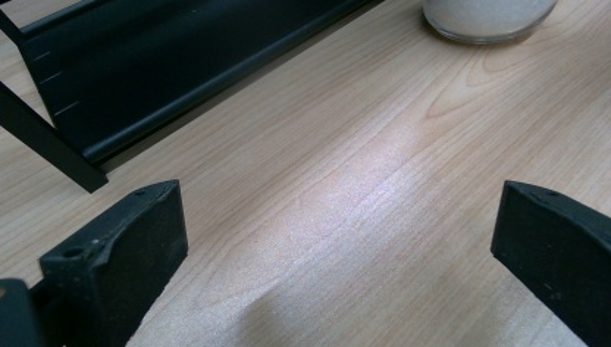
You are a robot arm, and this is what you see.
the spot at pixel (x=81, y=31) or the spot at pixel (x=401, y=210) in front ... spot at pixel (x=401, y=210)
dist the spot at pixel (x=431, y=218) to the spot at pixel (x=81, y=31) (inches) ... 14.5
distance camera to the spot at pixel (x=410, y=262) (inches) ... 5.8
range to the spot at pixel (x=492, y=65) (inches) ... 8.8
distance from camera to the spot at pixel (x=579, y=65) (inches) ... 8.3
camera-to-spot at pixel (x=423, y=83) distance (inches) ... 8.8
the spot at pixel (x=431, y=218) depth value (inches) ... 6.3
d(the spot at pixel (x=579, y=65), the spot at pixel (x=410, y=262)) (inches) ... 7.4
